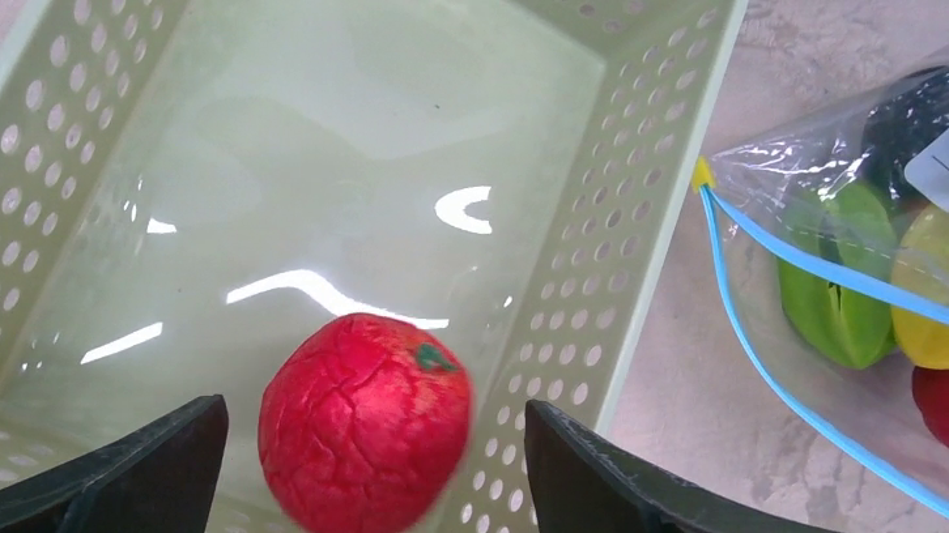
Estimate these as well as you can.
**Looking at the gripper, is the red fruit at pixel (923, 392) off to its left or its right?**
Right

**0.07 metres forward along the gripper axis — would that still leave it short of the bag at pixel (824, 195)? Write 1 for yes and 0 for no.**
1

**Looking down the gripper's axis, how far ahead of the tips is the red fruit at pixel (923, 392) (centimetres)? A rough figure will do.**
8 centimetres

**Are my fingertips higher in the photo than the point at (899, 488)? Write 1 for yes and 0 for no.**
1

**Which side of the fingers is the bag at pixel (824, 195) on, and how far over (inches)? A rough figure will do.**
9 inches to the right

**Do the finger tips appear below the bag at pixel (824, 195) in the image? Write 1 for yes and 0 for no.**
1

